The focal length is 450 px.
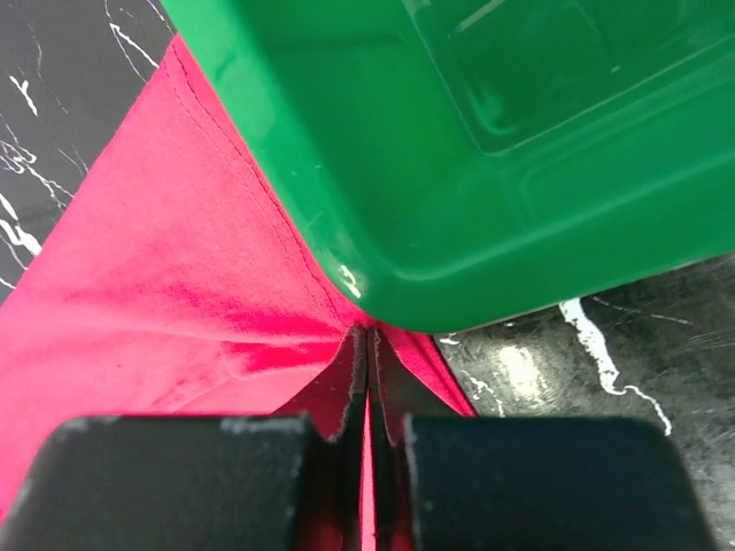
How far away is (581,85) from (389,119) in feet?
0.158

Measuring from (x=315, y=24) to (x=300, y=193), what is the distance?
0.099 ft

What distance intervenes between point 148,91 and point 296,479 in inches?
6.07

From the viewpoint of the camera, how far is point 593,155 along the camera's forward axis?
9.5 cm

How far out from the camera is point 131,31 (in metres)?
0.145

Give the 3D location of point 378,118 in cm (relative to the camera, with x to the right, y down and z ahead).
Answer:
(0.1, -2.9, 8.1)

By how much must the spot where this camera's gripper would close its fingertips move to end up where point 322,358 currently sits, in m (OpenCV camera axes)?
(-0.016, 0.009, 0.012)

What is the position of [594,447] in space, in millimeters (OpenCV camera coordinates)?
(16, 12, 32)

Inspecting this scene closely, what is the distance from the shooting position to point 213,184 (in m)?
0.149

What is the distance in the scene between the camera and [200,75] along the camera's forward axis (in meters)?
0.136

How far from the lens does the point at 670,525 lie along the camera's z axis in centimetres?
2.9

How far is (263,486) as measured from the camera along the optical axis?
31mm

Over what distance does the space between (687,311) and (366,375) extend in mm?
82

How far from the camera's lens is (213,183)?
14.9cm

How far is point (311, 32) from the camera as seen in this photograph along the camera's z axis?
73mm

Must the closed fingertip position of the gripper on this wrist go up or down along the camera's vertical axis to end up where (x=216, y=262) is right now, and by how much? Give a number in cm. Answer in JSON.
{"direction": "up", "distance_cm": 2.6}

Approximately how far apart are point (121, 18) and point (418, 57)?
106mm

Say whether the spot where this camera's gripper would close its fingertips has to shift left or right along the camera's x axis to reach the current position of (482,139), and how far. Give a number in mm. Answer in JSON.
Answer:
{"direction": "right", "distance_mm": 29}

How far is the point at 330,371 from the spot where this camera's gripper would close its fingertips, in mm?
45

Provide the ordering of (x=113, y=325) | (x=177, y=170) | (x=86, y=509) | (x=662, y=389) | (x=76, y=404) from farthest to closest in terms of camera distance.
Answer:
(x=76, y=404), (x=113, y=325), (x=177, y=170), (x=662, y=389), (x=86, y=509)

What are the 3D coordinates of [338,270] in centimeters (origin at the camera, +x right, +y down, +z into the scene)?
(-0.5, -0.2, 7.2)

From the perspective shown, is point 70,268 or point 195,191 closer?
point 195,191

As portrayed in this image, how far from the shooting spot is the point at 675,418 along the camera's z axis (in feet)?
0.409

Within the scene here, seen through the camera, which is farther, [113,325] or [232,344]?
[113,325]

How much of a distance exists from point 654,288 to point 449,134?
0.065 metres

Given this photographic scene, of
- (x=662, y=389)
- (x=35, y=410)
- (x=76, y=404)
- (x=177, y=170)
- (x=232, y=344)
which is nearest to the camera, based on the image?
(x=662, y=389)
